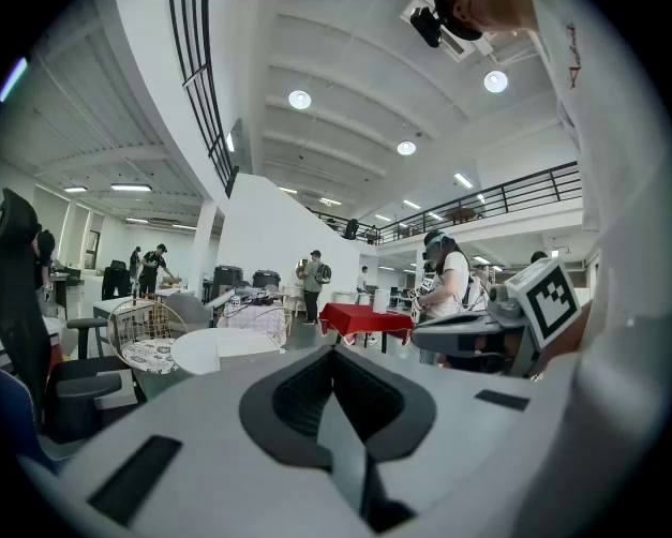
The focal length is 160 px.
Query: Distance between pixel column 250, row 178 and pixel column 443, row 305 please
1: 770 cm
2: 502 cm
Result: 2: 502 cm
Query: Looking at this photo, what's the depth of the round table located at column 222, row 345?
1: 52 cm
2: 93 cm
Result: 1: 52 cm
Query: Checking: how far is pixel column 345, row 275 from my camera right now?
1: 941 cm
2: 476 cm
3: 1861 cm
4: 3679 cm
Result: 2: 476 cm
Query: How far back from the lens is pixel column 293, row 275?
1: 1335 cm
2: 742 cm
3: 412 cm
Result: 3: 412 cm
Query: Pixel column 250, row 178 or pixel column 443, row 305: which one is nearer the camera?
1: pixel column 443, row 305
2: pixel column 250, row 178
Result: 1: pixel column 443, row 305
